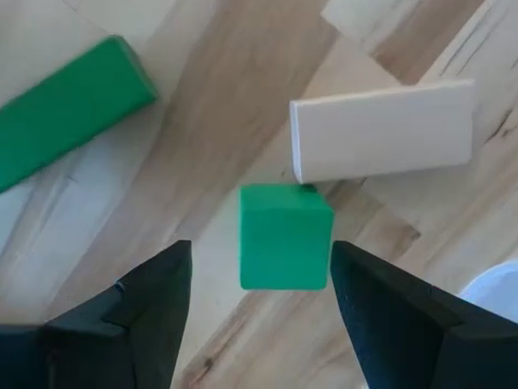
Which of the green cube at x=285, y=235 or the tan bar at x=382, y=129 leaves more empty space between itself and the top of the image?
The green cube.
If this photo were mirrored by mistake, on which side of the green cube at x=285, y=235 would the green bar at x=51, y=115 appear, left or right?
Right.
Which direction, right or left, should a viewer glance to move from the tan bar at x=382, y=129 over to the green cube at x=285, y=235 in this picture?
Left.
If this photo were rotated 180 degrees, which side of the tan bar at x=382, y=129 would the green bar at x=51, y=115 be on: right or left?
Right.
